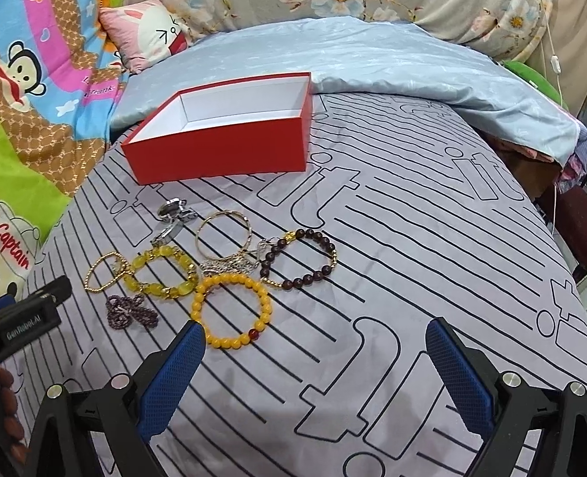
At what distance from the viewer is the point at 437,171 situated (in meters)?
0.278

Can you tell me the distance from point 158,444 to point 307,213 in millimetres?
234

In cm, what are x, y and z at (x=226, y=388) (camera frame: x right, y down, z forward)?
(-4.7, 10.0, 16.2)

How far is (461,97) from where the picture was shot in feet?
1.359

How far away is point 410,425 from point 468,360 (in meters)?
0.099

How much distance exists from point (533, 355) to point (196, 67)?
0.846m

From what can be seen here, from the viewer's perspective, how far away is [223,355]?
17.9 cm

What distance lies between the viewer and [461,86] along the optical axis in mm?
410

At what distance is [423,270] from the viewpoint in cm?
20.3

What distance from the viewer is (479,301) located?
177 mm

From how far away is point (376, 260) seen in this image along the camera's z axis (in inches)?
8.47

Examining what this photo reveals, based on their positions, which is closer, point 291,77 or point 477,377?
point 477,377

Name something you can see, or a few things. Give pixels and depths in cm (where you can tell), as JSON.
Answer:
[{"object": "dark bead bracelet", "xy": [299, 264]}, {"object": "empty red box", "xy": [226, 151], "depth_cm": 28.2}, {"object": "light blue quilt", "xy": [359, 65], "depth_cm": 47.8}, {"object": "orange bead bracelet", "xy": [233, 310]}, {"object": "thin gold bangle", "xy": [224, 235]}, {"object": "purple bead strand", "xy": [131, 313]}]

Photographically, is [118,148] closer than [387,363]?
No

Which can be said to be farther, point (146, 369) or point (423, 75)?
point (423, 75)

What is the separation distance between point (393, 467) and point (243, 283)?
6.83 inches

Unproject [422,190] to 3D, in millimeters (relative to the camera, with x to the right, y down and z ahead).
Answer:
(132, -50, 260)

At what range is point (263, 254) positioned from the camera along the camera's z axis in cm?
23.3
